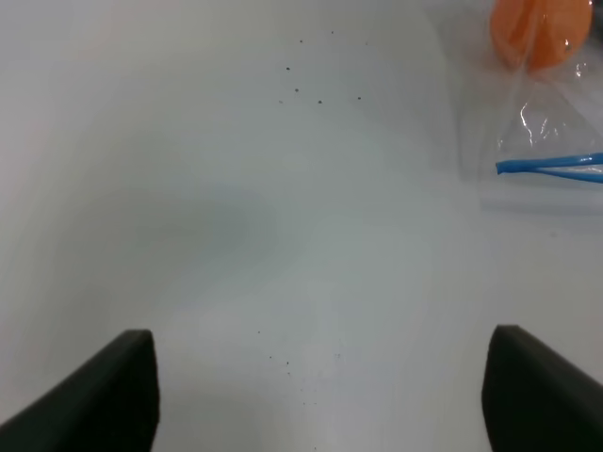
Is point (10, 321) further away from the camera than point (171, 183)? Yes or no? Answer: no
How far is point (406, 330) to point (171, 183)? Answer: 202mm
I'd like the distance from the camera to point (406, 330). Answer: 381mm
